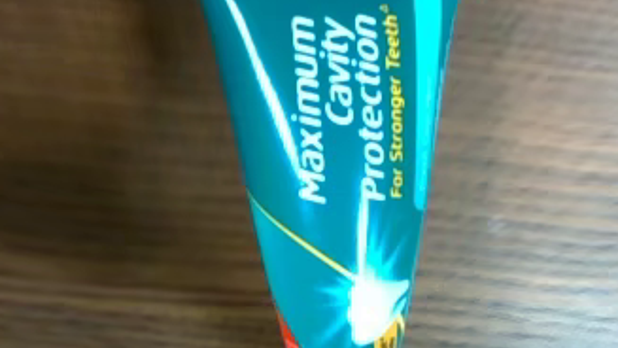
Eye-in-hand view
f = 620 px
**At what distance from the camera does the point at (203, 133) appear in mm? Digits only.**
95

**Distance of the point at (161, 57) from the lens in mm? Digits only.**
91

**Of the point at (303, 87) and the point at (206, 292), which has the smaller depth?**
point at (303, 87)

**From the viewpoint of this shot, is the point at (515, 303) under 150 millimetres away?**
yes

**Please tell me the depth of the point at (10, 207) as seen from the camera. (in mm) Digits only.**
100

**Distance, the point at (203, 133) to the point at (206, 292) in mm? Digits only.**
28

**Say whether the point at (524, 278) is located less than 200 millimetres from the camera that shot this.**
yes

